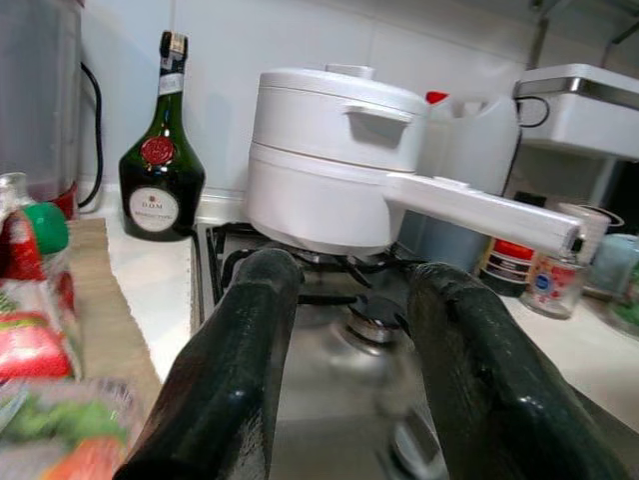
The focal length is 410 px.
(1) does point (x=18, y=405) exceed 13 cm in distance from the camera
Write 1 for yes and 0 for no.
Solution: 1
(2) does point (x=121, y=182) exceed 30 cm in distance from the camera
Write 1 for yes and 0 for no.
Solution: 1
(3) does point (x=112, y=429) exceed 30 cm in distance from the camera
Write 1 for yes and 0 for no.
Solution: 0
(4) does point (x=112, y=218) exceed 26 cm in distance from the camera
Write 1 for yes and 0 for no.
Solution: 1
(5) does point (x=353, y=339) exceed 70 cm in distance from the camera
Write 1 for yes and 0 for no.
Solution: 0
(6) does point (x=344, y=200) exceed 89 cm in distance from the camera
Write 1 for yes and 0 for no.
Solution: 0
